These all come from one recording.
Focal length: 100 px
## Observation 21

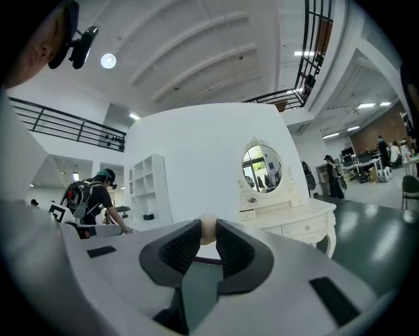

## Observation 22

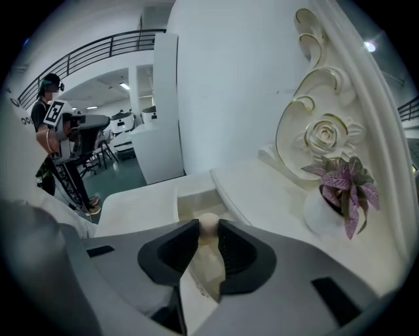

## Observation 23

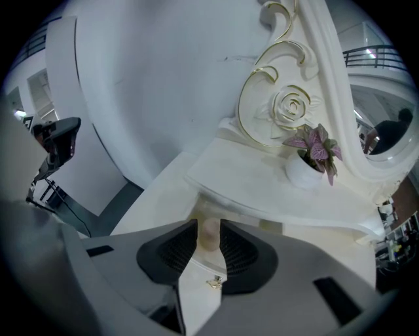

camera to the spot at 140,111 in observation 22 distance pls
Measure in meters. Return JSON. {"result_m": 1.42}
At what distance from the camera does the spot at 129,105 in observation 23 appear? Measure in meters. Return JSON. {"result_m": 0.27}
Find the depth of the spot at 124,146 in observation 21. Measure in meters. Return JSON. {"result_m": 2.77}
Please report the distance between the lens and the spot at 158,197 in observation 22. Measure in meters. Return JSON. {"result_m": 0.24}
